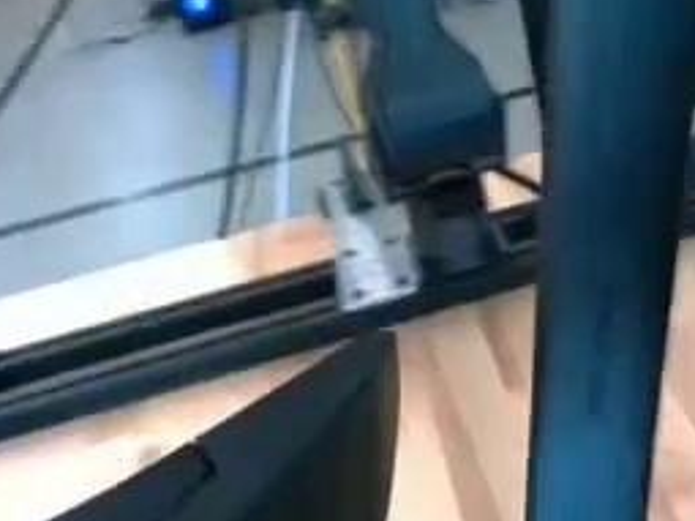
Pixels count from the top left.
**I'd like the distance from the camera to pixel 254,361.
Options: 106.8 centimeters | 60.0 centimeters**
60.0 centimeters

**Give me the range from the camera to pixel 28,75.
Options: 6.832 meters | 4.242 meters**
4.242 meters

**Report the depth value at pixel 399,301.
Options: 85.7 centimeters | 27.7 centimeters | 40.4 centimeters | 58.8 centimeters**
58.8 centimeters

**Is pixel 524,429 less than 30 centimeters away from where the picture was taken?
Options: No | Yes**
No

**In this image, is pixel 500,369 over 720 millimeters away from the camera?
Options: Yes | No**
No

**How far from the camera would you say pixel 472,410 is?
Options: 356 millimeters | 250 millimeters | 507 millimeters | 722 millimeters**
507 millimeters

